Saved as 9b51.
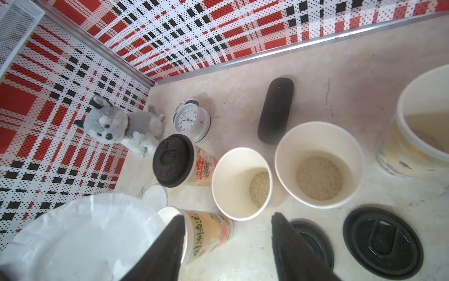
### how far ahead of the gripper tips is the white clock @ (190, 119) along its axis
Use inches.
16.1 in

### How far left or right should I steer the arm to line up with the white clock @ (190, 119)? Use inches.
Left by 4.6 in

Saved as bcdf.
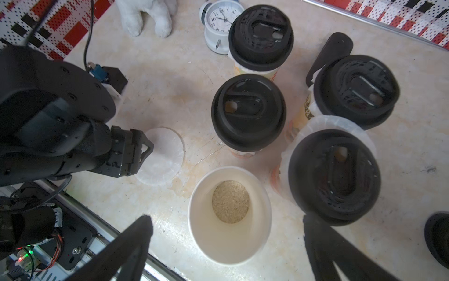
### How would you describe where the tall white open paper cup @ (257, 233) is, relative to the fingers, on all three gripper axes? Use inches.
Right by 1.4 in, down by 3.3 in and forward by 2.1 in

